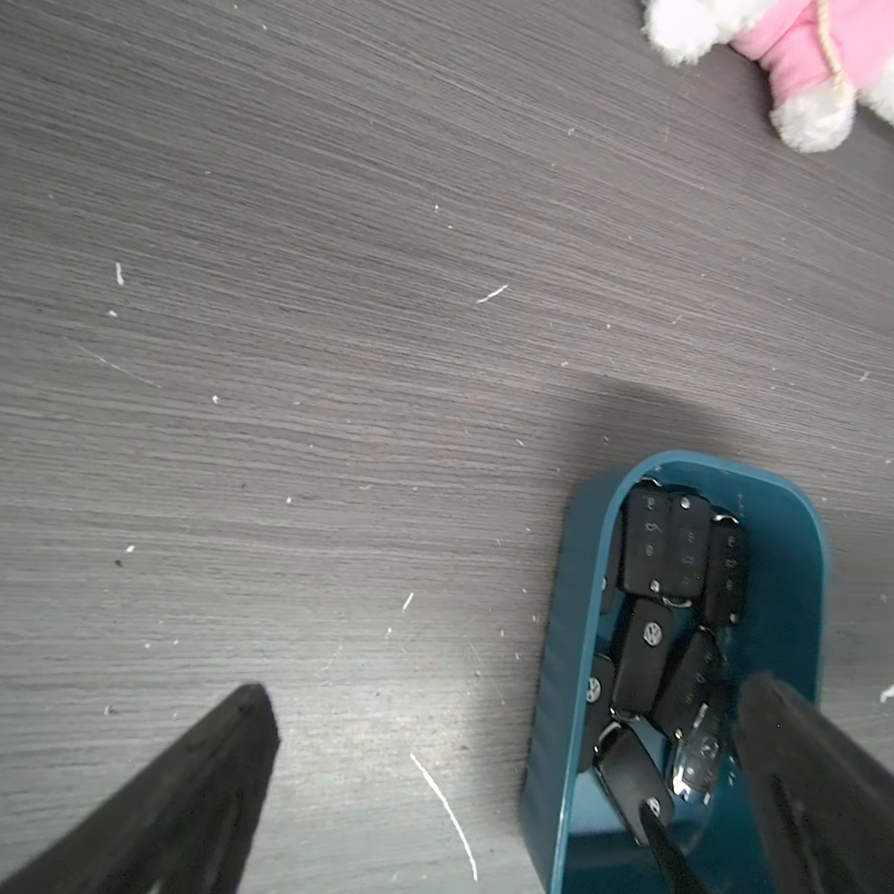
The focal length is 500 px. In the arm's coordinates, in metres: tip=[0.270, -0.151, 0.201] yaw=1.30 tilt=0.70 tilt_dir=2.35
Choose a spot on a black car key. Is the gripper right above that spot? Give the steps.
Black car key: at (630, 777)
Where the gripper would land: (363, 576)
Offset right in the picture ≈ 0.149 m
Offset up in the picture ≈ -0.110 m
Picture right, in the arm's axes = (cos(yaw), sin(yaw)) = (cos(1.30), sin(1.30)) = (0.267, 0.964)
Picture up, in the arm's axes = (-sin(yaw), cos(yaw)) = (-0.964, 0.267)
Move = offset right × picture right + offset up × picture up = 0.149 × (0.267, 0.964) + (-0.110) × (-0.964, 0.267) = (0.146, 0.114) m
Target = tip + move = (0.270, -0.151) + (0.146, 0.114) = (0.416, -0.037) m
Distance to move = √(0.146² + 0.114²) = 0.185 m
Lined up (within 0.02 m)? 0.185 ≥ 0.02, so no
